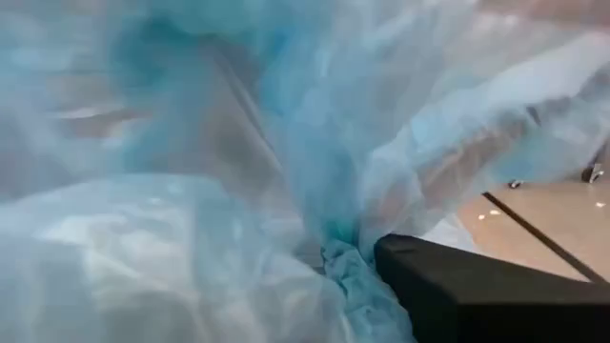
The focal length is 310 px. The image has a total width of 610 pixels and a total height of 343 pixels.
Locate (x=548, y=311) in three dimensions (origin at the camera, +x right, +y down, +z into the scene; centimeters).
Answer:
(2.8, 1.6, 3.5)

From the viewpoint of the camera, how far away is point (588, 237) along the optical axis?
70.66 inches

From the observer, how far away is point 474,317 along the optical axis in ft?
0.117

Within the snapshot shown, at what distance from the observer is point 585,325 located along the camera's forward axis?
0.036m

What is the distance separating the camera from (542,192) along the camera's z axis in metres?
2.355

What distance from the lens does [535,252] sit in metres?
1.749

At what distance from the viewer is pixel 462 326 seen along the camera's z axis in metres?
0.037

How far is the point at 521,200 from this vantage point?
2.312 metres

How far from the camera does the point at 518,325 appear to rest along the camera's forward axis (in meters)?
0.036

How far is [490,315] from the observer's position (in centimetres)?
3.5
